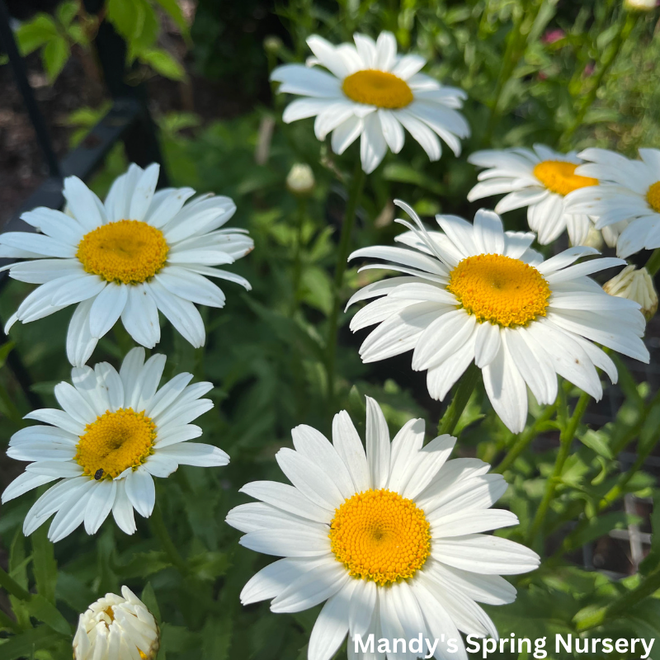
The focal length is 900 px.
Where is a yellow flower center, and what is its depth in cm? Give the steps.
Pixel: (380, 536)
Endpoints: (332, 520), (429, 553)
Apparent size = sqrt((429 - 332)**2 + (553 - 520)**2) = 102 px
True size ~ 2.5 cm
Distance = focal length * true size / apparent size = 900 * 2.5 / 102 = 22.1 cm
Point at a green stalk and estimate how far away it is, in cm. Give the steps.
Pixel: (341, 275)
Endpoints: (331, 407), (358, 159)
Apparent size = sqrt((358 - 331)**2 + (407 - 159)**2) = 249 px
True size ~ 9.1 cm
Distance = focal length * true size / apparent size = 900 * 9.1 / 249 = 32.9 cm
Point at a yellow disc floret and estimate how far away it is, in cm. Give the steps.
Pixel: (499, 289)
Endpoints: (450, 275), (547, 302)
Apparent size = sqrt((547 - 450)**2 + (302 - 275)**2) = 101 px
True size ~ 2.6 cm
Distance = focal length * true size / apparent size = 900 * 2.6 / 101 = 23.2 cm
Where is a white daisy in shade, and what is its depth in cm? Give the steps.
Pixel: (494, 313)
Endpoints: (351, 256), (645, 347)
Apparent size = sqrt((645 - 351)**2 + (347 - 256)**2) = 308 px
True size ~ 8.0 cm
Distance = focal length * true size / apparent size = 900 * 8.0 / 308 = 23.4 cm
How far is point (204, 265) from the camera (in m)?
0.27
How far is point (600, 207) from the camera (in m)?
0.26
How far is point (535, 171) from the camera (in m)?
0.32
